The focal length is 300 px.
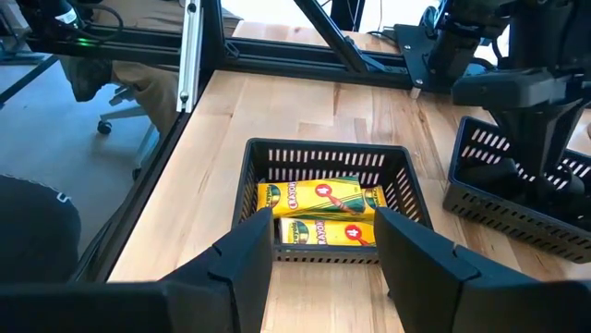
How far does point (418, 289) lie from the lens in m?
0.075

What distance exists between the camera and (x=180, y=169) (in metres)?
0.325

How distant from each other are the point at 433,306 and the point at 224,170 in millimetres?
285

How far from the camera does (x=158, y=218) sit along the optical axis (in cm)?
28.3

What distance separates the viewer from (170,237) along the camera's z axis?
27.1 centimetres

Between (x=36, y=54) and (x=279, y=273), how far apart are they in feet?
8.541

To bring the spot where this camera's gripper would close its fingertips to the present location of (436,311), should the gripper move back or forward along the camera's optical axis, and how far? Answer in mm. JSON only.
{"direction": "back", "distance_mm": 41}

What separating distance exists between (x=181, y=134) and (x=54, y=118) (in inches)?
66.41

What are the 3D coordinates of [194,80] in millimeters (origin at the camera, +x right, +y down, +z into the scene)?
(-143, -112, 394)

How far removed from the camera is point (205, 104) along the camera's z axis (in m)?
0.404

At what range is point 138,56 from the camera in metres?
0.456

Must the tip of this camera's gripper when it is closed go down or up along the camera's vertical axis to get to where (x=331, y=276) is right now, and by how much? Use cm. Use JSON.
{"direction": "down", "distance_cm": 7.6}

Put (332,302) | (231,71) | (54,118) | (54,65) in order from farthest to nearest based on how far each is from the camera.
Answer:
(54,65)
(54,118)
(231,71)
(332,302)

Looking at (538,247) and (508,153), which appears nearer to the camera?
(538,247)

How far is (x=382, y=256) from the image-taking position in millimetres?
96

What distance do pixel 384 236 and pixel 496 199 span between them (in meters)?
0.219

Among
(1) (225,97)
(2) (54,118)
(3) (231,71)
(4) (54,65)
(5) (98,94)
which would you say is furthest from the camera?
(4) (54,65)

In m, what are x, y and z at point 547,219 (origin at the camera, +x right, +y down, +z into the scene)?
(0.206, 0.045, 0.249)

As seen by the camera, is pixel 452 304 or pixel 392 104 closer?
pixel 452 304

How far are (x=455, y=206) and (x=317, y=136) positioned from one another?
0.572 ft

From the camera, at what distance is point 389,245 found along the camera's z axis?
0.299 feet

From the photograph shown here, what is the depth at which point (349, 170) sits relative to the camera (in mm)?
306

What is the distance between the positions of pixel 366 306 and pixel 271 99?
290 mm

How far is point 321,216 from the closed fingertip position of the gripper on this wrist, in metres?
0.162

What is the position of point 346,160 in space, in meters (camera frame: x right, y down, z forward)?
(0.044, -0.005, 0.298)

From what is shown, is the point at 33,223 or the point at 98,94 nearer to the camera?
the point at 33,223

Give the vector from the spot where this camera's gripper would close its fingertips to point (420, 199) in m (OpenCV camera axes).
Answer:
(0.090, 0.010, 0.144)
